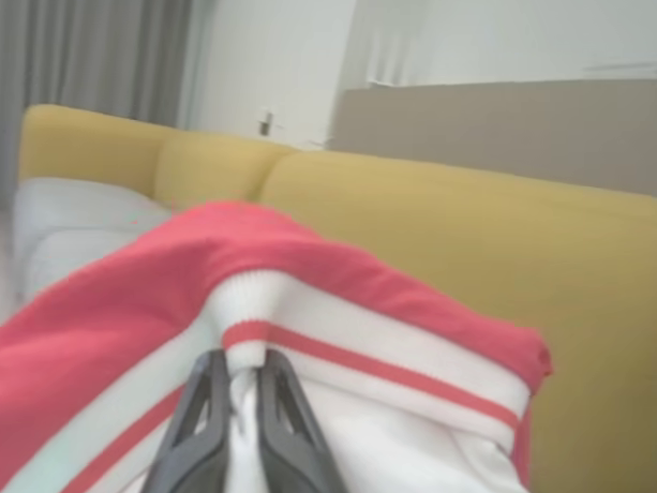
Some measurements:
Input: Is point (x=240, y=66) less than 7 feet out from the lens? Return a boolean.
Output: false
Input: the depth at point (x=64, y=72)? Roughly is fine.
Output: about 10 feet
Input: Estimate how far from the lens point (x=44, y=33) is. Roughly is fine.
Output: about 10 feet
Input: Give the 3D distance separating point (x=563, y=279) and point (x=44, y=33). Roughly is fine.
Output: about 11 feet
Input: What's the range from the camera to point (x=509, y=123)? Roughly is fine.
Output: about 4 feet
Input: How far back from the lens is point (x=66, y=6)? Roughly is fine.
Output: about 10 feet
